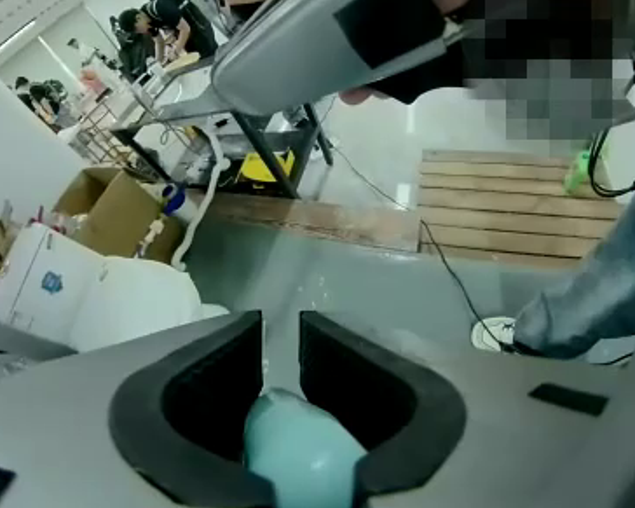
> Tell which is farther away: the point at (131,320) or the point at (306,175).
the point at (306,175)
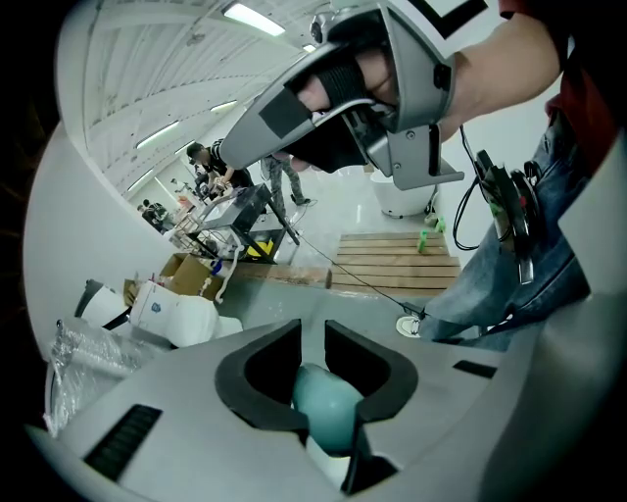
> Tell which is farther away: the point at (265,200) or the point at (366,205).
the point at (366,205)
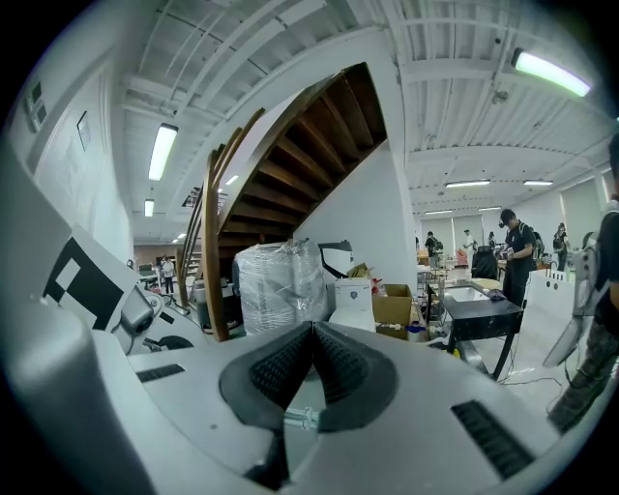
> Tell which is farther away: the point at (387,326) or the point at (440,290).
the point at (387,326)
